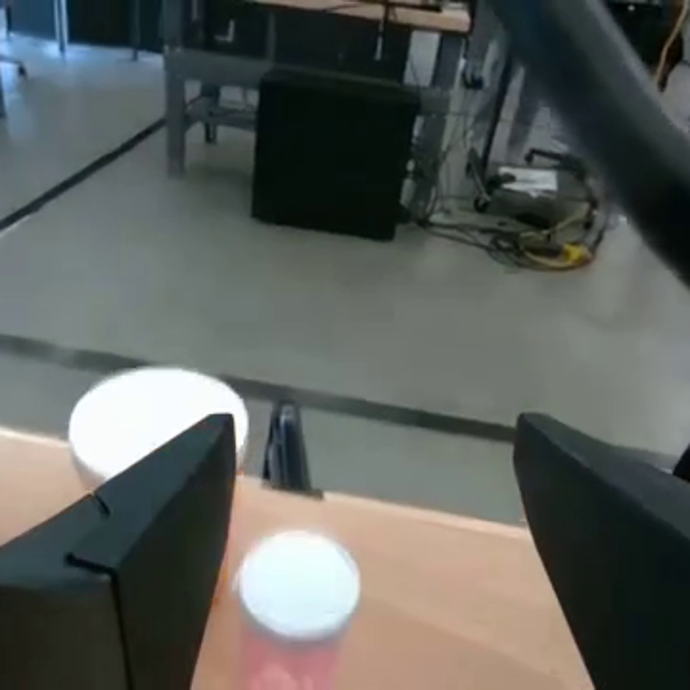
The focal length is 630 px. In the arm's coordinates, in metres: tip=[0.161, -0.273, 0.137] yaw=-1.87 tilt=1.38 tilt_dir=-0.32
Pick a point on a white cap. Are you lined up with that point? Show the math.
White cap: pixel (296, 604)
Where the gripper would land, going straight down: (359, 603)
Gap right in the picture ≈ -0.013 m
Gap up in the picture ≈ -0.001 m
Picture right, in the arm's axes = (cos(yaw), sin(yaw)) = (cos(-1.87), sin(-1.87)) = (-0.295, -0.956)
Picture up, in the arm's axes = (-sin(yaw), cos(yaw)) = (0.956, -0.295)
Move = gap right × picture right + gap up × picture up = -0.013 × (-0.295, -0.956) + (-0.001) × (0.956, -0.295) = (0.003, 0.013) m
New position = tip + move = (0.161, -0.273) + (0.003, 0.013) = (0.164, -0.260) m
Length of the move = √(0.003² + 0.013²) = 0.013 m
Lined up (within 0.02 m)? 0.013 < 0.02, so yes
